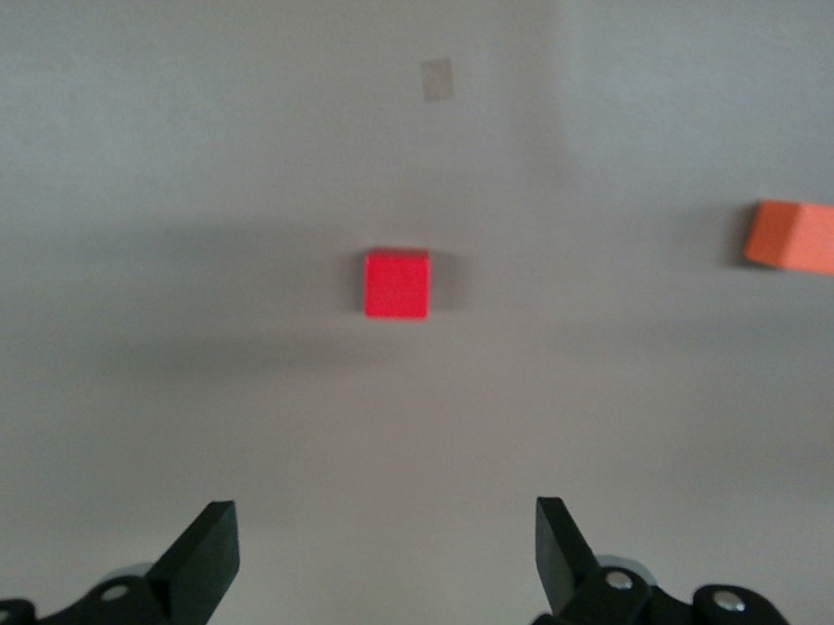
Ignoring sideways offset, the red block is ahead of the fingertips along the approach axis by 22.8 cm.
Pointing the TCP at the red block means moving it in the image up.
